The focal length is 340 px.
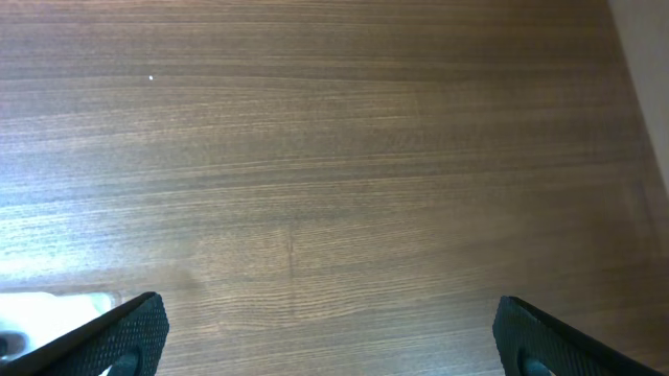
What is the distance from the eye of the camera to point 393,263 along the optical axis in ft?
1.215

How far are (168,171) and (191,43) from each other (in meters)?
0.152

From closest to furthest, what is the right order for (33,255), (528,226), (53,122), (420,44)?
1. (33,255)
2. (53,122)
3. (528,226)
4. (420,44)

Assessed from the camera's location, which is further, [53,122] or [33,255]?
[53,122]

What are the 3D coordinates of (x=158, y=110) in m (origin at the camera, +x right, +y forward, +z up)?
(-0.188, 0.366, 0.083)

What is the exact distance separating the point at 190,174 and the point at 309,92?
0.530ft

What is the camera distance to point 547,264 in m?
0.396

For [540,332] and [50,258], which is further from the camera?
[50,258]

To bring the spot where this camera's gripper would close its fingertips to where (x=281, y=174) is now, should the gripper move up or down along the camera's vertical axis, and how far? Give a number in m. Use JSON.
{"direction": "up", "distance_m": 0.048}

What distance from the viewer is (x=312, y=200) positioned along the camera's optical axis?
371 millimetres

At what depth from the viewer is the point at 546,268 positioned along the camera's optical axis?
39.4 cm

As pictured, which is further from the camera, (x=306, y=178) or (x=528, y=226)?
(x=528, y=226)

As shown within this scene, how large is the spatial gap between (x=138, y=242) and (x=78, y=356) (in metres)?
0.313

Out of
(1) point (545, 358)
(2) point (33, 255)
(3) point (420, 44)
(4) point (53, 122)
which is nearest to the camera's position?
(1) point (545, 358)

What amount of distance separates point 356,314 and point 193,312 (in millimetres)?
165

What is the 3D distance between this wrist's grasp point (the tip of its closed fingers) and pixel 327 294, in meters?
0.271

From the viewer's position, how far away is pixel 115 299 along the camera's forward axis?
326 mm

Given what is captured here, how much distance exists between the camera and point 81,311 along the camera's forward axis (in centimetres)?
32.0

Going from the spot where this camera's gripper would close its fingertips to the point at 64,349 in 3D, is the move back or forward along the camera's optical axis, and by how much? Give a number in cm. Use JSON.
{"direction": "back", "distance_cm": 3.3}

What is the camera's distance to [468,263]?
1.255 feet

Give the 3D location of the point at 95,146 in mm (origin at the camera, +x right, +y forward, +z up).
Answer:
(-245, 350, 42)

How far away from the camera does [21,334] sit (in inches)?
12.20

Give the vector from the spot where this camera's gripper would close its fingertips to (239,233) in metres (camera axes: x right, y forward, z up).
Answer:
(-0.095, 0.259, -0.014)

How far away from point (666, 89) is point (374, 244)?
0.450 m

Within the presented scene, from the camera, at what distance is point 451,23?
0.440 m

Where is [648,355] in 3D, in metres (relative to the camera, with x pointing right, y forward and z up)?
(0.369, 0.392, -0.196)

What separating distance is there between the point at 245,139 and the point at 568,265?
0.405 metres
